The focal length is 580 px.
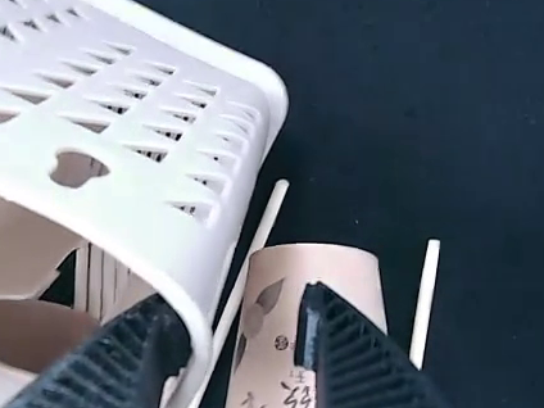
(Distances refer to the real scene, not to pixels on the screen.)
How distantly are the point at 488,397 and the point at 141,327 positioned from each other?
21.1 centimetres

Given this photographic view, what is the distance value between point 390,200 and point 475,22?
0.09m

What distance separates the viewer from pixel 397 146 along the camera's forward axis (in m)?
0.28

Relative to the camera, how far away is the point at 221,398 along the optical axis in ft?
0.86

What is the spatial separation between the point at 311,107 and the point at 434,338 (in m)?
0.12

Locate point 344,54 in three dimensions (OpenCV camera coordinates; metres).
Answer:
(0.033, -0.069, 0.276)

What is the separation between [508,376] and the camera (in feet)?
0.90

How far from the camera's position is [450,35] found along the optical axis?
0.28 metres

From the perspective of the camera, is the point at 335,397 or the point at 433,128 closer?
the point at 335,397

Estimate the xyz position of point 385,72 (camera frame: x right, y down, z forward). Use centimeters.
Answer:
(5.2, -6.1, 27.7)

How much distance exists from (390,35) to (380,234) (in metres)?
0.09

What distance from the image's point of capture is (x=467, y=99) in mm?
279

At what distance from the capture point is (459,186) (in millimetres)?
276

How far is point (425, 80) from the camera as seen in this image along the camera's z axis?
278mm

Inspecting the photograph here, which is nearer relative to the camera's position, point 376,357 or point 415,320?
point 376,357

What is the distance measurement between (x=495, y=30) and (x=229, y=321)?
0.598ft

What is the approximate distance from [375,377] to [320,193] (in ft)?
0.56

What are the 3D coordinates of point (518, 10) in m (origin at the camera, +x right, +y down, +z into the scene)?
(0.114, -0.090, 0.284)

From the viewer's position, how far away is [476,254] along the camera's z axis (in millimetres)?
275

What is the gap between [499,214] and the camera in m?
0.28

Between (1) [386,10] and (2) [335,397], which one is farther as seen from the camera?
(1) [386,10]
